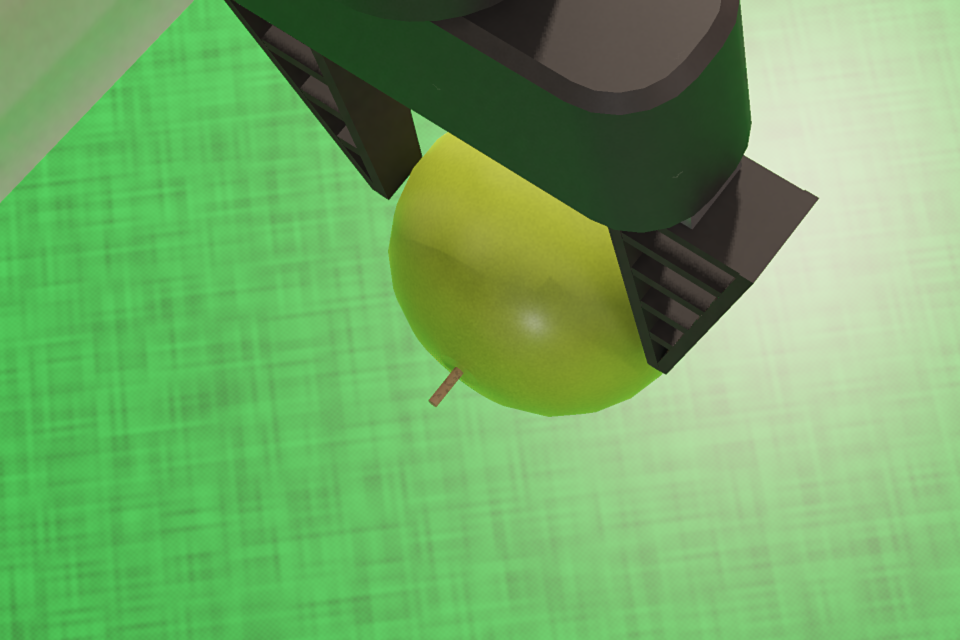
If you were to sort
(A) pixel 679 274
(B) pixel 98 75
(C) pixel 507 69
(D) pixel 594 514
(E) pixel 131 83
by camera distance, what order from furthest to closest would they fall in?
(E) pixel 131 83 → (D) pixel 594 514 → (A) pixel 679 274 → (C) pixel 507 69 → (B) pixel 98 75

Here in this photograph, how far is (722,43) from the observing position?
0.465 m

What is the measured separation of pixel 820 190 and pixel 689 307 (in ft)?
0.982

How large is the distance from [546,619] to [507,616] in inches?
0.45

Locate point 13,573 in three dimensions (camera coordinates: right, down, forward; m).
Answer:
(-0.137, 0.074, 0.779)

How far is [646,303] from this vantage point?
0.563 m

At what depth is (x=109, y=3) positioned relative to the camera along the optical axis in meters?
0.287

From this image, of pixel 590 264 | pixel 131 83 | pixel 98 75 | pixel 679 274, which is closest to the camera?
pixel 98 75

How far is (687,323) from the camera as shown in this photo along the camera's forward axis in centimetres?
56.0

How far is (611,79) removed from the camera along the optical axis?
0.462 meters

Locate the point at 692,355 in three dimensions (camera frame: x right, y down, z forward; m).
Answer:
(0.065, 0.011, 0.808)

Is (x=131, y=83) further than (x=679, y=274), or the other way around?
(x=131, y=83)

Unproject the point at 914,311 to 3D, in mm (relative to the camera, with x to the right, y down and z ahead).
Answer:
(133, -3, 813)

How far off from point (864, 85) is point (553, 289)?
0.963 ft

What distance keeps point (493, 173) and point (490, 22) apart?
0.126 m

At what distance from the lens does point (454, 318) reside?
1.966 ft

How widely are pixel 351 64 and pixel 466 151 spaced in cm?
8.4

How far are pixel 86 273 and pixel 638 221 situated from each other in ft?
1.186

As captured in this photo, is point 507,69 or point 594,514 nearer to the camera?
point 507,69

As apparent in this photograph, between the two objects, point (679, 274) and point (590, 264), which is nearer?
point (679, 274)

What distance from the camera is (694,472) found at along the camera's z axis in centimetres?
79.0

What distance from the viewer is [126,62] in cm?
30.6

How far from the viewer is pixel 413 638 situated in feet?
2.517
